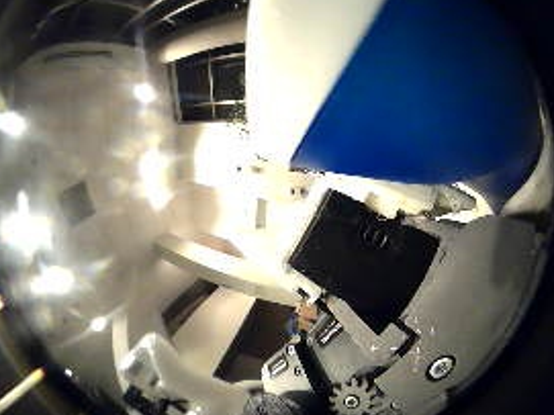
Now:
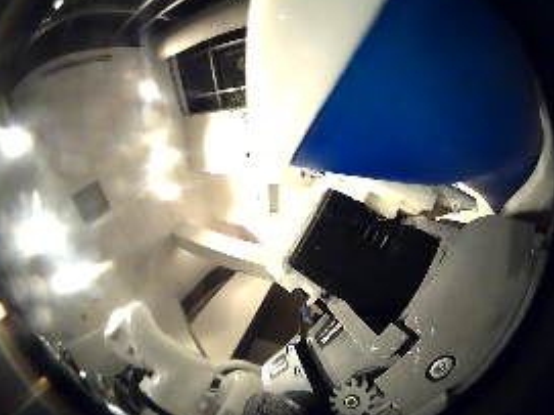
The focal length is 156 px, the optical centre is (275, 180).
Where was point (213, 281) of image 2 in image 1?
[195, 295]
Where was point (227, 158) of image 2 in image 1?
[218, 171]
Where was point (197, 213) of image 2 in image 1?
[182, 225]
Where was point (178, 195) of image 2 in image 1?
[165, 204]
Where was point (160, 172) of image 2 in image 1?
[149, 179]
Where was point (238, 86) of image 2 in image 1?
[233, 99]
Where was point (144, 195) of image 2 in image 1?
[130, 201]
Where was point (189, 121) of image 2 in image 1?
[182, 130]
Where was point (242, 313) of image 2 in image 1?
[225, 329]
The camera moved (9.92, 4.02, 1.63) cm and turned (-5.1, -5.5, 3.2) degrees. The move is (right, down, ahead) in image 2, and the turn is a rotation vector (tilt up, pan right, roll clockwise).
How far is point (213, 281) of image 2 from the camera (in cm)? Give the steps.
Same point in image 1: (195, 295)
Lens distortion: too large to triangulate
Depth by eye ≈ 400.8 cm
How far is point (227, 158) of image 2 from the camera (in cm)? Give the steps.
Same point in image 1: (218, 171)
Lens distortion: small
Without the rotation = (218, 171) rotated by (5.1, 5.5, -3.2) degrees = (233, 160)
Disparity in x = 233 - 227 = 6 px, too small to triangulate
Depth by eye ≈ 331.7 cm
